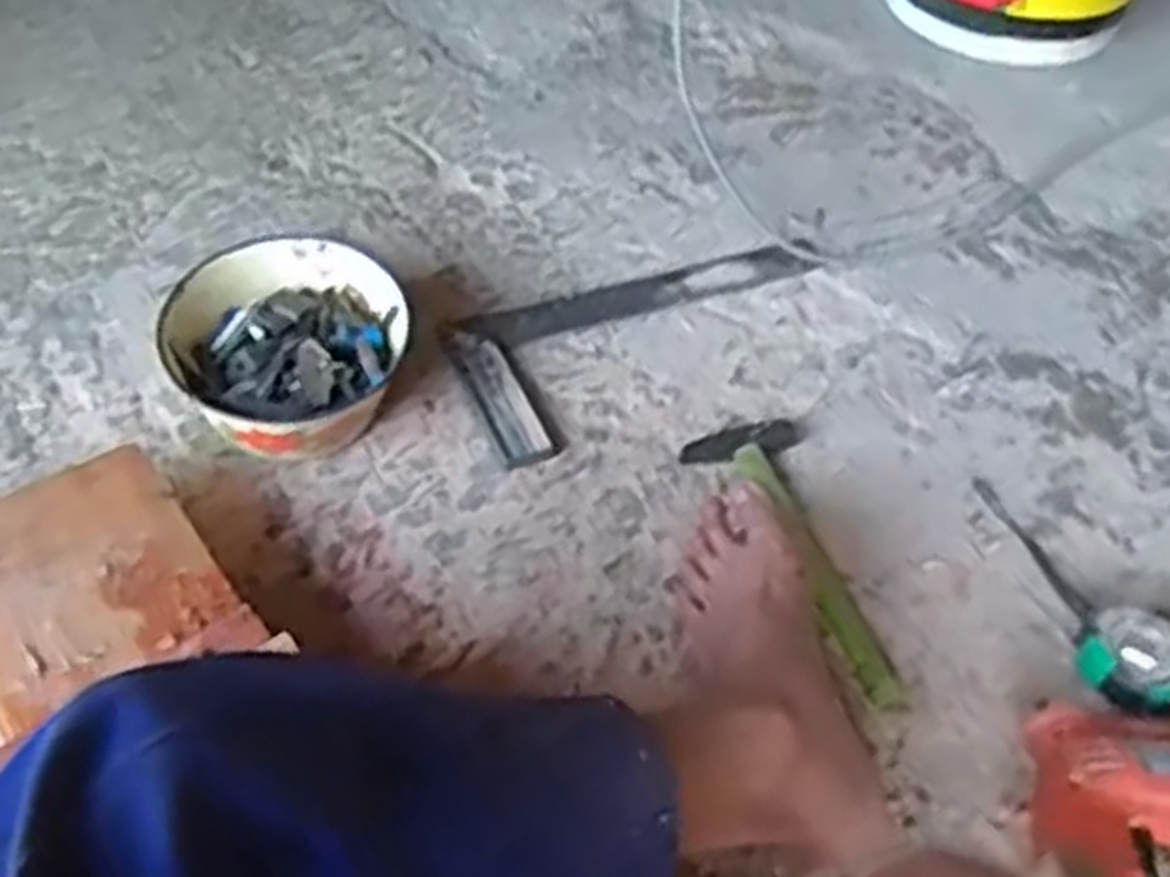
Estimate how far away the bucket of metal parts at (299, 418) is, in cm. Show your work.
Endpoints: (154, 341), (411, 341)
Actual span: about 19.7 cm
Apparent span = 411 - 154 = 257 px
Focal length: about 1260 px
Distance = focal length * actual span / apparent span = 1260 * 19.7 / 257 = 96.6 cm
